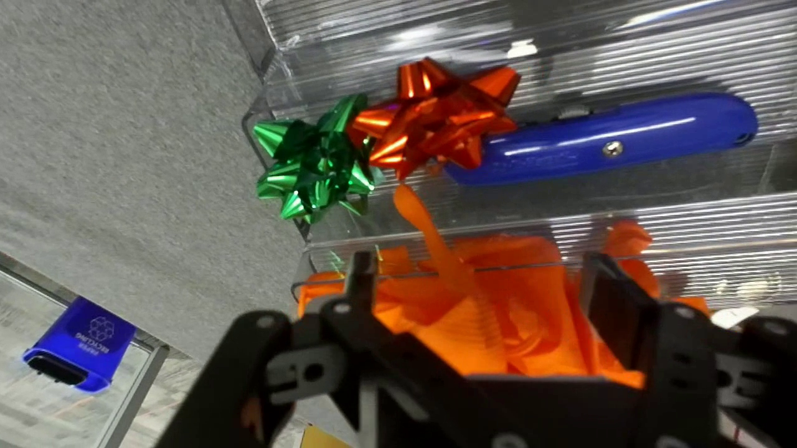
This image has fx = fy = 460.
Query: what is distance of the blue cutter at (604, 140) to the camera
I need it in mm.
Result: 198 millimetres from the camera.
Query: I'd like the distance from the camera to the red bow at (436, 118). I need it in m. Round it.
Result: Approximately 0.19 metres.
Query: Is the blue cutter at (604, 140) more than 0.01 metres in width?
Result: Yes.
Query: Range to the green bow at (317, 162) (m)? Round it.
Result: Around 0.21 metres.
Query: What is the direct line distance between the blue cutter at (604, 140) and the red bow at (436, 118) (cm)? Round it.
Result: Straight line: 7 centimetres.
